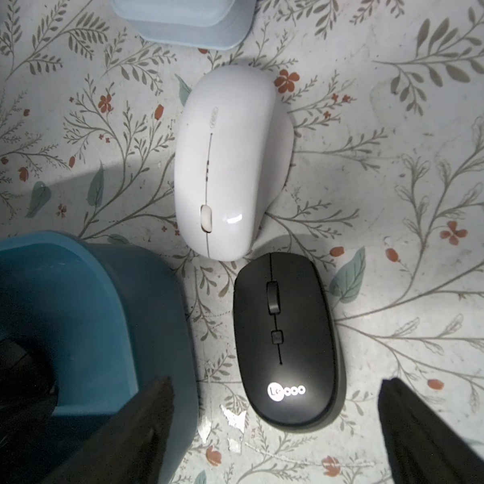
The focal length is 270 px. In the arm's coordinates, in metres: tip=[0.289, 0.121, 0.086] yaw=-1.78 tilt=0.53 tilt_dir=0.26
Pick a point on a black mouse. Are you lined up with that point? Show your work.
Black mouse: pixel (288, 351)
Spot straight below the gripper: (304, 339)
Gap right in the picture ~ -0.008 m
Gap up in the picture ~ -0.007 m
Picture right, in the arm's axes = (cos(yaw), sin(yaw)) = (cos(-1.78), sin(-1.78)) = (-0.208, -0.978)
Picture up, in the arm's axes = (-sin(yaw), cos(yaw)) = (0.978, -0.208)
Move = gap right * picture right + gap up * picture up = -0.008 * (-0.208, -0.978) + (-0.007) * (0.978, -0.208) = (-0.005, 0.009) m
New position = tip + move = (0.289, 0.121) + (-0.005, 0.009) = (0.284, 0.130) m
Length of the move = sqrt((-0.005)**2 + 0.009**2) = 0.010 m
Lined up (within 0.02 m)? 0.010 < 0.02, so yes
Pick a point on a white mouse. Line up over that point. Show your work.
White mouse: pixel (234, 136)
Spot straight below the gripper: (304, 339)
Gap right in the picture ~ -0.038 m
Gap up in the picture ~ 0.101 m
Picture right, in the arm's axes = (cos(yaw), sin(yaw)) = (cos(-1.78), sin(-1.78)) = (-0.208, -0.978)
Picture up, in the arm's axes = (-sin(yaw), cos(yaw)) = (0.978, -0.208)
Move = gap right * picture right + gap up * picture up = -0.038 * (-0.208, -0.978) + 0.101 * (0.978, -0.208) = (0.107, 0.016) m
New position = tip + move = (0.289, 0.121) + (0.107, 0.016) = (0.396, 0.137) m
Length of the move = sqrt(0.107**2 + 0.016**2) = 0.108 m
Already lined up (within 0.02 m)? 0.108 >= 0.02, so no
